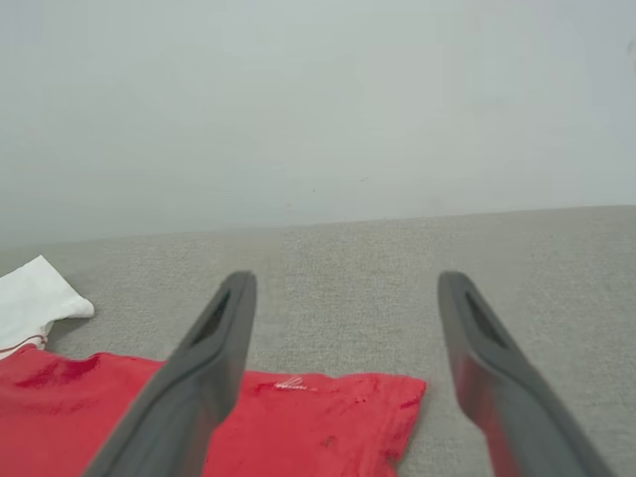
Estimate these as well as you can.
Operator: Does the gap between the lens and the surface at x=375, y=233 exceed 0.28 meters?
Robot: yes
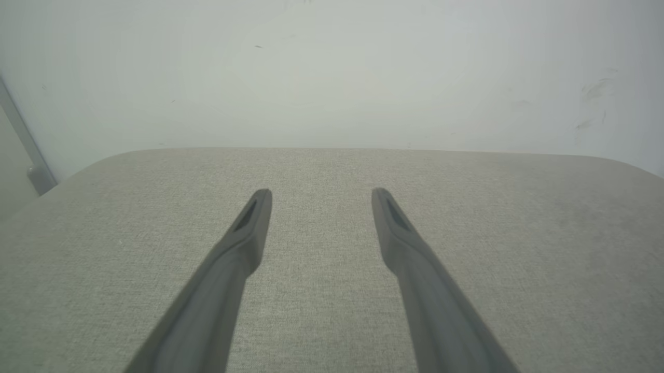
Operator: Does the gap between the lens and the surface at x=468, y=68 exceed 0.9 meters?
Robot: no
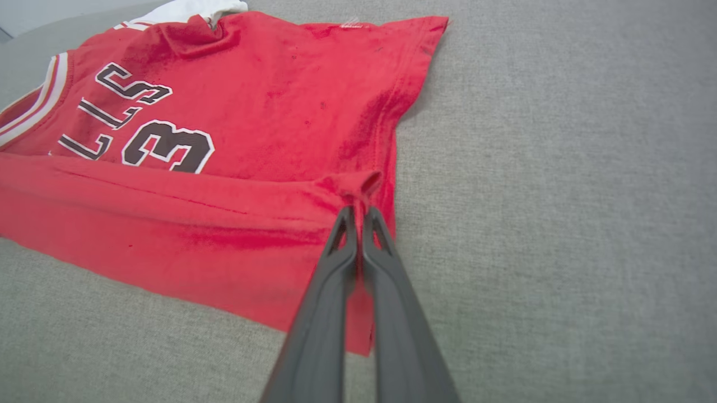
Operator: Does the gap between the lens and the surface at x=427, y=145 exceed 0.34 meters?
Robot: no
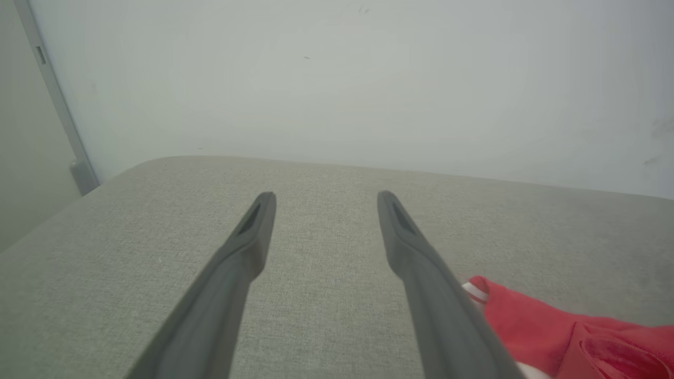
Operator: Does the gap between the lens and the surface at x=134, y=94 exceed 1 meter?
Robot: no
